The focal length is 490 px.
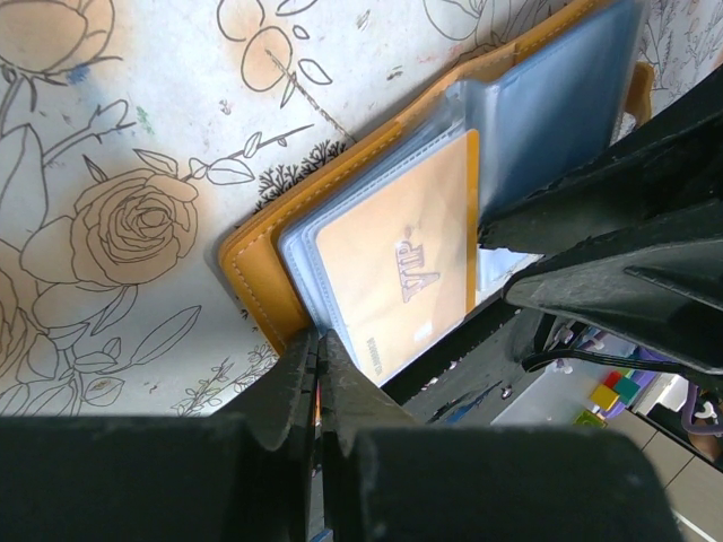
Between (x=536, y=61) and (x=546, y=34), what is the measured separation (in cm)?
1.5

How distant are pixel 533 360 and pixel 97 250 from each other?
30.2cm

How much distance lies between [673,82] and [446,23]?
8.19 inches

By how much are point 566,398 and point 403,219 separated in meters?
0.499

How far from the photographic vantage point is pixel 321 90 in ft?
0.357

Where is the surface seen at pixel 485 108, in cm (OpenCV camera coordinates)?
(3.3, -4.4, 13.5)

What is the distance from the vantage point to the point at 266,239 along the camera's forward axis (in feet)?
0.374

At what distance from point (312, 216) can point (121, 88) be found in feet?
0.163

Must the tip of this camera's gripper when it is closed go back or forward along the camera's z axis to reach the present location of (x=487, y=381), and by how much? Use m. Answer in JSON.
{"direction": "forward", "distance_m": 0.158}

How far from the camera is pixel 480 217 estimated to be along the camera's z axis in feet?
0.543

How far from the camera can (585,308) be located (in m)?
0.163

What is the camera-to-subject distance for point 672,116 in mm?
158

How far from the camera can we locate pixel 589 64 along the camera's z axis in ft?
0.508

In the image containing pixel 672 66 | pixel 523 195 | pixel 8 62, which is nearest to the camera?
pixel 8 62

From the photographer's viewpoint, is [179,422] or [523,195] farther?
[523,195]

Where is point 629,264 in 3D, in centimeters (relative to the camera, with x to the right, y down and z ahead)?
(7.7, -0.2, 14.7)

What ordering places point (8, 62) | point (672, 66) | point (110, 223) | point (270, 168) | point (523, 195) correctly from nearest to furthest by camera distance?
point (8, 62), point (110, 223), point (270, 168), point (523, 195), point (672, 66)

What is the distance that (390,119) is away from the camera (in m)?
0.128

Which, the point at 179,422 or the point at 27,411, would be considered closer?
the point at 179,422

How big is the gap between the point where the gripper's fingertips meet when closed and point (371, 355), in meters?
0.025

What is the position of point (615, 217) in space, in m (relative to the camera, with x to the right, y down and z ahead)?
(0.086, -0.018, 0.172)

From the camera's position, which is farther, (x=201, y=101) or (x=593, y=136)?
(x=593, y=136)

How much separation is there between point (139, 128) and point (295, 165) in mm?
39

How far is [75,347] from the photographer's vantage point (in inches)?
3.80

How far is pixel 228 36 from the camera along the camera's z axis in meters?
0.088

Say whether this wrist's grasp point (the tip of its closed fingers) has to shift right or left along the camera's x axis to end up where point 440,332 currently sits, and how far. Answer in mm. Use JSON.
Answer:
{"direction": "right", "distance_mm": 44}

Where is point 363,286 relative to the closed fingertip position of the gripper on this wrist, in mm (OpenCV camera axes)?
(15, -16, -8)
